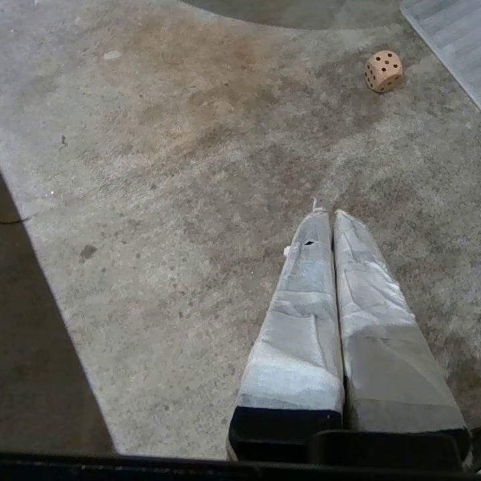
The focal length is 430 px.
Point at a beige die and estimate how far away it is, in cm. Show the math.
Location: (383, 71)
Opposite edges: (384, 50), (384, 91)
Apparent size = 91 − 50 = 41 px
Real size ≈ 6.6 cm
Distance = focal length × real size ÷ apparent size = 430 × 6.6 ÷ 41 = 69.2 cm
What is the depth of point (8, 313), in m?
0.624
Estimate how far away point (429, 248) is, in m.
0.693
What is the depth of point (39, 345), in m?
0.617
